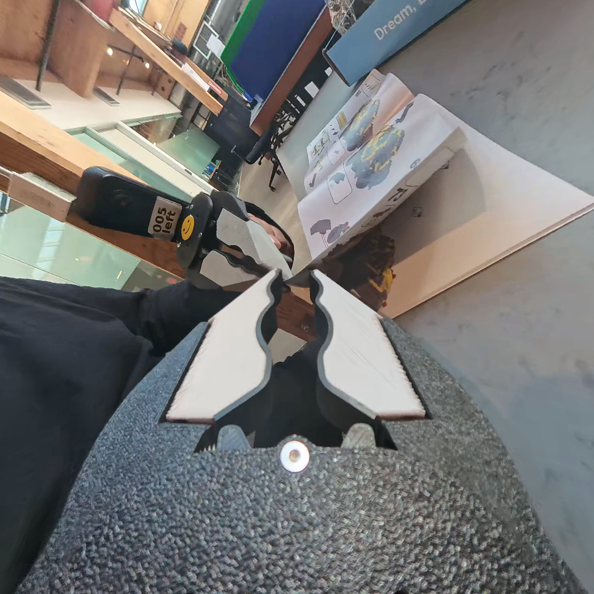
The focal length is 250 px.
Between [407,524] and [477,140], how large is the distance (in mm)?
184

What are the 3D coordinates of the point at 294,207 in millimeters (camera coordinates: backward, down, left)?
(-2437, -879, 20)

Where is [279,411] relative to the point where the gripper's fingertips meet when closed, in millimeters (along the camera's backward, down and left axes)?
(-68, 115, 15)

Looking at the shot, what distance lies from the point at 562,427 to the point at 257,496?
9.0 centimetres

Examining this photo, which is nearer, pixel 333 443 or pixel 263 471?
pixel 263 471

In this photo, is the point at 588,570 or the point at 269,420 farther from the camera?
the point at 269,420

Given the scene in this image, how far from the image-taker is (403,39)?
0.922 ft

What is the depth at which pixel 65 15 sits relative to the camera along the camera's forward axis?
349.7 centimetres

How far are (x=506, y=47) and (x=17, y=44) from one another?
225.13 inches

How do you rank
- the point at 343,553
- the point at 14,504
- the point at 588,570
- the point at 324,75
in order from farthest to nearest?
the point at 324,75 > the point at 14,504 > the point at 588,570 > the point at 343,553

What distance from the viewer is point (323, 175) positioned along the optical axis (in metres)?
0.27

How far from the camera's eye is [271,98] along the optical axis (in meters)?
0.57

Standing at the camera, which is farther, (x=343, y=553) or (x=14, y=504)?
(x=14, y=504)

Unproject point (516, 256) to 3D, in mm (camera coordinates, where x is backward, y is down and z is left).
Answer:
(-104, -17, -91)

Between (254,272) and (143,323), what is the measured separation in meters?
0.32

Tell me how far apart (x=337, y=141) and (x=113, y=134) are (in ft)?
18.01

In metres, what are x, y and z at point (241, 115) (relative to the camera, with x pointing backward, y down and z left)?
(-3.100, -2.261, 0.695)

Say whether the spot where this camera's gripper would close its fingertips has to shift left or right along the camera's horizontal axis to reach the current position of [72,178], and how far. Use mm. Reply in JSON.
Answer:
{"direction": "left", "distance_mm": 591}

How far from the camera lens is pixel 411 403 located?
0.07 metres

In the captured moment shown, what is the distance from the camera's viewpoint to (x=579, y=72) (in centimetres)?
11.8

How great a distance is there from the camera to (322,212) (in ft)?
0.68

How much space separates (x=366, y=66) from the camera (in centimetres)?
33.4

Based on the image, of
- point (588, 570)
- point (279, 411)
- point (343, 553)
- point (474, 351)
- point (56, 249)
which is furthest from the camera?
point (56, 249)

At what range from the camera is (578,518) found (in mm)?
65

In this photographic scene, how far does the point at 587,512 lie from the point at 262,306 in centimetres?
11.0

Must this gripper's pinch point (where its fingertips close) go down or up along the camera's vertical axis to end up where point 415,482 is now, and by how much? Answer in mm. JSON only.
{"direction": "down", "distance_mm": 50}

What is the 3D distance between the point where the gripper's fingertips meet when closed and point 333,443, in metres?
0.14
